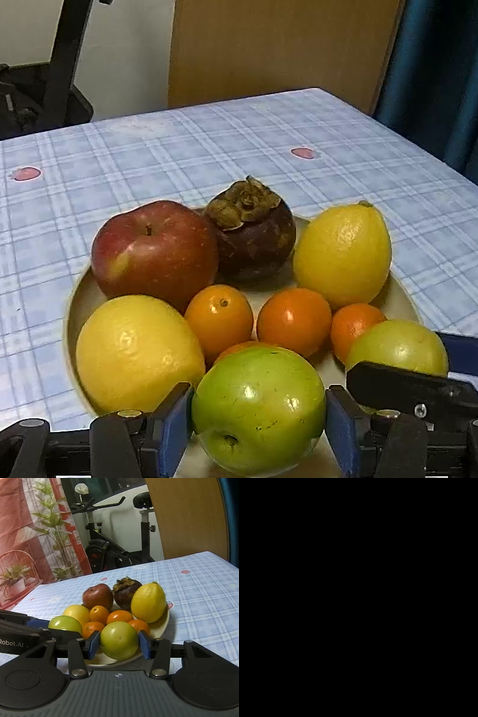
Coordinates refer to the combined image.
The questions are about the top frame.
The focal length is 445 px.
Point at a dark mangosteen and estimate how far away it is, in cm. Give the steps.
Location: (256, 234)
Endpoints: (237, 180), (264, 278)
Apparent span = √((264 − 237)² + (278 − 180)²) = 102 px
Real span ≈ 5.7 cm
Depth = focal length × real span / apparent span = 445 × 5.7 / 102 = 24.9 cm
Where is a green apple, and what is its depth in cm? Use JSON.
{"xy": [258, 410], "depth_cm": 12.4}
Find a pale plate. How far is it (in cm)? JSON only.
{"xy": [74, 302], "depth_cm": 21.3}
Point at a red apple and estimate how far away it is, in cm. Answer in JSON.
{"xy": [154, 255], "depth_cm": 20.3}
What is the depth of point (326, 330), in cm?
21.6
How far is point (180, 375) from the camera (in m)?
0.168
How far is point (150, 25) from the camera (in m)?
1.031
